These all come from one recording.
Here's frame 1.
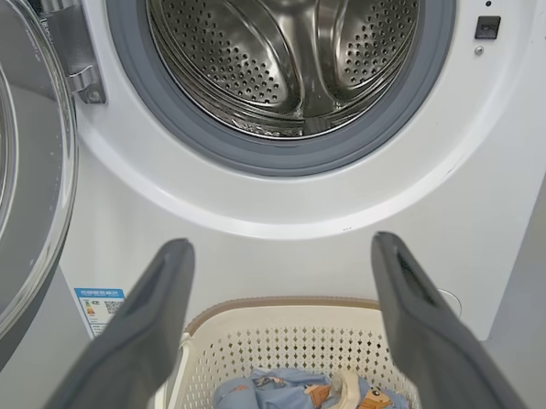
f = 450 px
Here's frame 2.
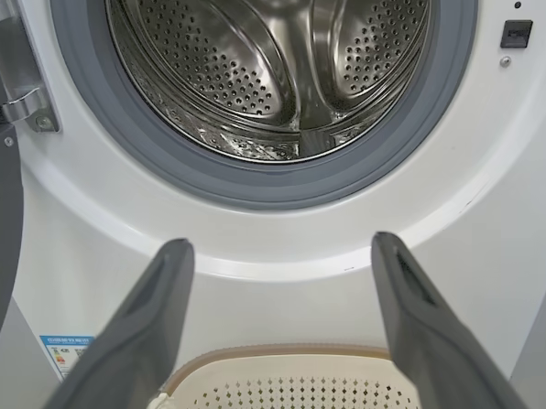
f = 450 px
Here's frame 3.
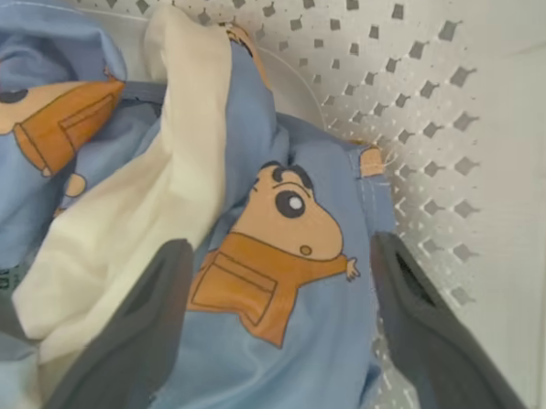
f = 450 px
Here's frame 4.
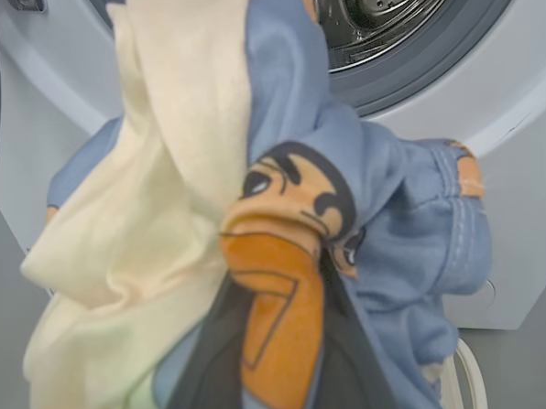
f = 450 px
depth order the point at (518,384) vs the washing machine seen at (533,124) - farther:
The point at (518,384)
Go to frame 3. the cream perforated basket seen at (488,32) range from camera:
98 millimeters
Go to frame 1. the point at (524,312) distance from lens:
702 millimeters
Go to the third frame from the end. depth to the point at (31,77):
355 millimeters
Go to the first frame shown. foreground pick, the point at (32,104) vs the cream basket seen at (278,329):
The point at (32,104)
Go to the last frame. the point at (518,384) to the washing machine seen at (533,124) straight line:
318 millimeters
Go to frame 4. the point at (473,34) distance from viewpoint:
317 millimeters
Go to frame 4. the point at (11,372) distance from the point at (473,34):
576 millimeters
